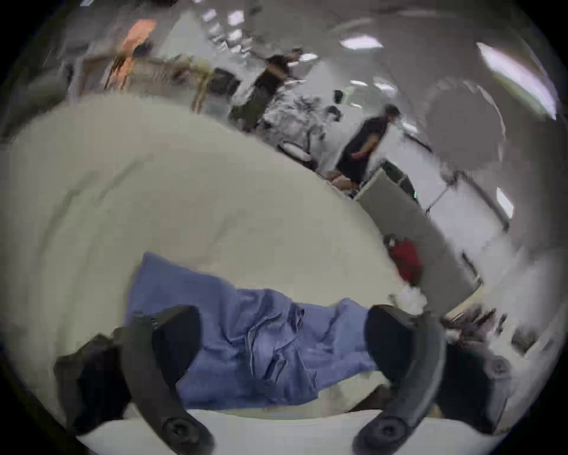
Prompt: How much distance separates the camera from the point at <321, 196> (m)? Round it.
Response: 0.77m

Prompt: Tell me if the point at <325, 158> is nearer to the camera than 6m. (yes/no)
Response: yes

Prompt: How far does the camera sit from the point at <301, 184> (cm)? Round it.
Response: 69cm

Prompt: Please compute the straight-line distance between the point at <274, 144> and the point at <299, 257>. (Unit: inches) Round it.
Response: 121in

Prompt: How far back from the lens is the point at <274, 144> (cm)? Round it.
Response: 293cm

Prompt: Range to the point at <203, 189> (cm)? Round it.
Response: 29cm

